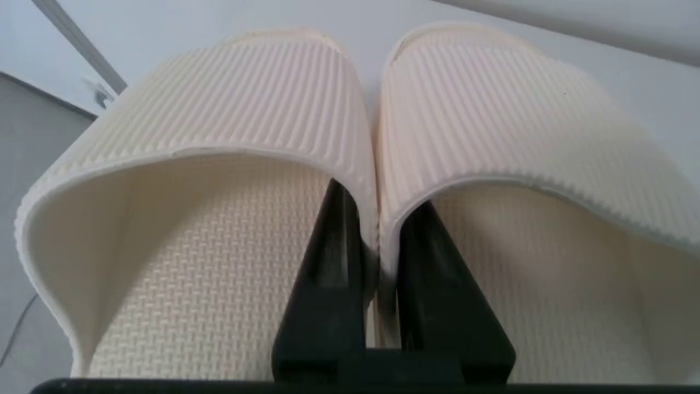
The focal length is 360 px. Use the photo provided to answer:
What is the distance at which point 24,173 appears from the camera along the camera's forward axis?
133.4cm

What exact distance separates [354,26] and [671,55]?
24.7cm

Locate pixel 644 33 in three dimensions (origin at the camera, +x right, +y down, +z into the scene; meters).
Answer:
(0.229, -0.124, 0.275)

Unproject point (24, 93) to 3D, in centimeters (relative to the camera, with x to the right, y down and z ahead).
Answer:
(-133.2, -41.7, 148.3)

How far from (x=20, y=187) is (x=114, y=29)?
112.8 centimetres

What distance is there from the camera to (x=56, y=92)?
1.31m

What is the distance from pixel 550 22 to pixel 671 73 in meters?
0.10

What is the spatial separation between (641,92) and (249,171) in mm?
282

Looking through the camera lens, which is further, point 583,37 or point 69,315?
point 583,37

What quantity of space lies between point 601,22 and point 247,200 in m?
0.31

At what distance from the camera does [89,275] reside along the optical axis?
0.383ft

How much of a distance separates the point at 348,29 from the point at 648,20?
226mm

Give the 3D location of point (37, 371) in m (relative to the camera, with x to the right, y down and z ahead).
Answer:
(-0.901, 0.515, 1.045)

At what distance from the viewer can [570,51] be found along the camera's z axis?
10.93 inches

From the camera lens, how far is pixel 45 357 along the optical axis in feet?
3.48

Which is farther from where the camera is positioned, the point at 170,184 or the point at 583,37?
the point at 583,37

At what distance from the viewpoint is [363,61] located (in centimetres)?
27.8

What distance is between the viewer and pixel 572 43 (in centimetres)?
28.3

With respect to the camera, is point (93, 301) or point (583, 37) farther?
point (583, 37)

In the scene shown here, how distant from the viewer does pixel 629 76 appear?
26.5 cm

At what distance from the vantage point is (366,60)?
0.28 meters
